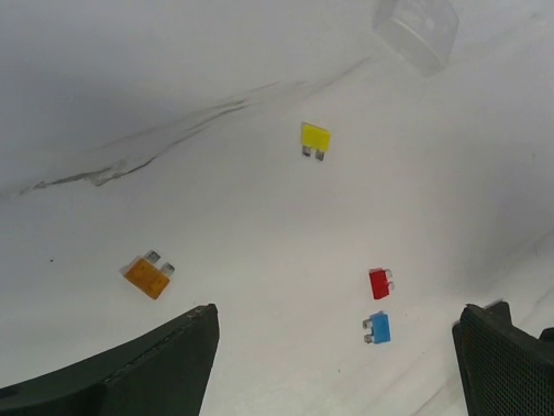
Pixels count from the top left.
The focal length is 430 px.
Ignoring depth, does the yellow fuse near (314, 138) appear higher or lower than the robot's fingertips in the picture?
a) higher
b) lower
a)
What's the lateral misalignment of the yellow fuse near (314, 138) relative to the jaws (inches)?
left 0.3 in
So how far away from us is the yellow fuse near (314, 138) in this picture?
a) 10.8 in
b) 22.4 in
a)
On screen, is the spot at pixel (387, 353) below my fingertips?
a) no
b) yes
b)
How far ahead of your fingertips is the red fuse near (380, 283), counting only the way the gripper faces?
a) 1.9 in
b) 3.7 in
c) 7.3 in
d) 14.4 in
b)
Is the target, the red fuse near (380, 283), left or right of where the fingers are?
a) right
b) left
a)
